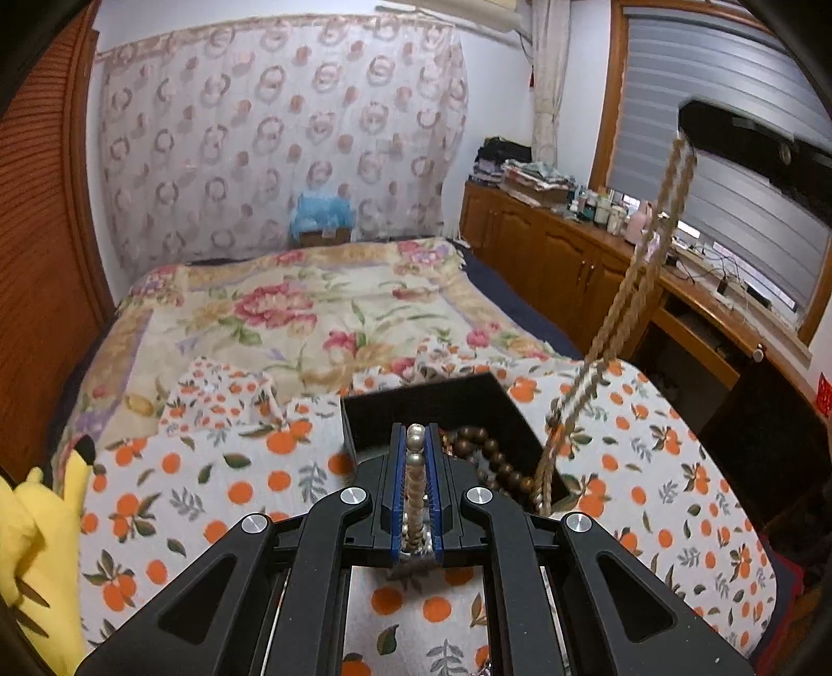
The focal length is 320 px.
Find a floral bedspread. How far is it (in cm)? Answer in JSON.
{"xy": [307, 317], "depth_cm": 89.0}
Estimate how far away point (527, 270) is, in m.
1.676
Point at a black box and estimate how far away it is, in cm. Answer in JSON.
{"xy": [472, 400], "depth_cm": 27.3}
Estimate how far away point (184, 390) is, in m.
0.586
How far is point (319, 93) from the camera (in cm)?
130.1
